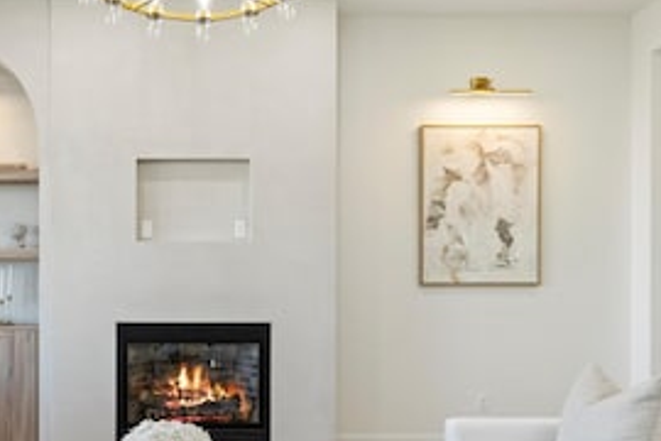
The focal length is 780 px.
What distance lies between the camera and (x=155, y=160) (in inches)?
196

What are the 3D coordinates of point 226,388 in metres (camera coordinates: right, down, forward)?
(-0.68, 1.08, 4.93)

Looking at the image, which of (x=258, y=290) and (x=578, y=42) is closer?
(x=258, y=290)

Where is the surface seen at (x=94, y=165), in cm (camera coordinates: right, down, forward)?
(-150, -35, 482)

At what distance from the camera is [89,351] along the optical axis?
15.4 feet

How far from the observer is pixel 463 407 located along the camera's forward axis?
5.49m

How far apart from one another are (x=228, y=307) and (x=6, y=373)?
1.50 m

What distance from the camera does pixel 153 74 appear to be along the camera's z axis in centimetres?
493

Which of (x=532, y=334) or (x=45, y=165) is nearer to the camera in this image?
(x=45, y=165)

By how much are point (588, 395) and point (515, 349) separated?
2603 mm

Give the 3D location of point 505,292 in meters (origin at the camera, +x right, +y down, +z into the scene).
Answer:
(1.16, 0.52, 5.65)

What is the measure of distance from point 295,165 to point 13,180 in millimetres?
1874

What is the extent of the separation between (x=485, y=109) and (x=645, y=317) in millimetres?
1725

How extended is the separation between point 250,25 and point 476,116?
2.89 metres

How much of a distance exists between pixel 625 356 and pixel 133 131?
3.65 metres

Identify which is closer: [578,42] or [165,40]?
[165,40]

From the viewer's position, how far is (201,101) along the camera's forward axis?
196 inches

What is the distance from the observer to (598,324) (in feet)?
18.8

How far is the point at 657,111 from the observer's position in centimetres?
563

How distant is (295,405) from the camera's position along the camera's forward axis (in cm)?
491

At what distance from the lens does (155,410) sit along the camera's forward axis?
4.82 metres
